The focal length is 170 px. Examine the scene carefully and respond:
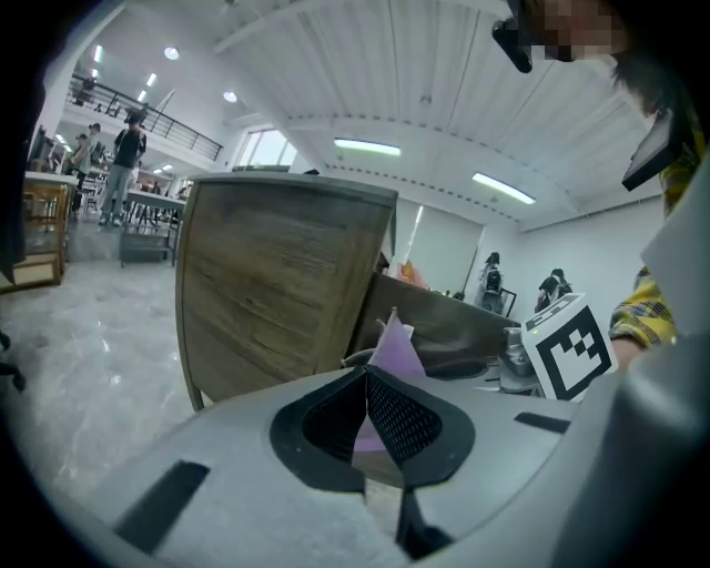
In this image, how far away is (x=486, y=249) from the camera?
369.2cm

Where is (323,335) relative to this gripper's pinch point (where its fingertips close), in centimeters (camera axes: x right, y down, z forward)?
(-6.0, 1.8, 10.7)

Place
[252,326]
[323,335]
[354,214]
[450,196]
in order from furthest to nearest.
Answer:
[450,196], [252,326], [323,335], [354,214]

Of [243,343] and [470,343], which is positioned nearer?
[470,343]

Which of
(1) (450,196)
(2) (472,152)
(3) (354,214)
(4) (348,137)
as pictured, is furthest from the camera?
(1) (450,196)

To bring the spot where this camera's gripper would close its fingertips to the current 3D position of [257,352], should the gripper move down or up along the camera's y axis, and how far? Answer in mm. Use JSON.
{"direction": "down", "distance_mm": 64}

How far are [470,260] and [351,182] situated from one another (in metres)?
4.697

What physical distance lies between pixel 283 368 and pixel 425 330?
0.737ft

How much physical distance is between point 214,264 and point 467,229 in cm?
483.3

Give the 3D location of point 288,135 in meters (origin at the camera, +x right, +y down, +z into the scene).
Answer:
(-1.475, -2.961, 2.580)

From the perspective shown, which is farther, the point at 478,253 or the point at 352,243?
the point at 478,253

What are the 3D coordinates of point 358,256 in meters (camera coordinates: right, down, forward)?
(-0.004, -0.031, 0.199)

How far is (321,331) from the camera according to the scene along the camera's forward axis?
21.7cm

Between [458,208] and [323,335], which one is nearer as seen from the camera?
[323,335]

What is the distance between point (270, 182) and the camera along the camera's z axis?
0.684ft

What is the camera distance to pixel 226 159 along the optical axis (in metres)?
4.579

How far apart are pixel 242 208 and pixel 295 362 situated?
0.261 meters

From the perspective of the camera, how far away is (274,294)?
227mm

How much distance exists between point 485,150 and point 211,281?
129.87 inches

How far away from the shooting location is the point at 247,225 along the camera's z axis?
0.228 metres

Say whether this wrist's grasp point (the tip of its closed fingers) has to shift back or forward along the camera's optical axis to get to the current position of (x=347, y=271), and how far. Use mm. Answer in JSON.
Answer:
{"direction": "forward", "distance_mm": 93}

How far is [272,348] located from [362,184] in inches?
10.51

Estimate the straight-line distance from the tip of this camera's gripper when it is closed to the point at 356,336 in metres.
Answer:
0.130

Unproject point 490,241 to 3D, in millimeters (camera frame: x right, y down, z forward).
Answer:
(3292, -1068, 3640)

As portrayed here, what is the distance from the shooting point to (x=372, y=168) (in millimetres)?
3711

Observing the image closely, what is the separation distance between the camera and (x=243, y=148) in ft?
15.530

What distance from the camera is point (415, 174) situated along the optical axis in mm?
3414
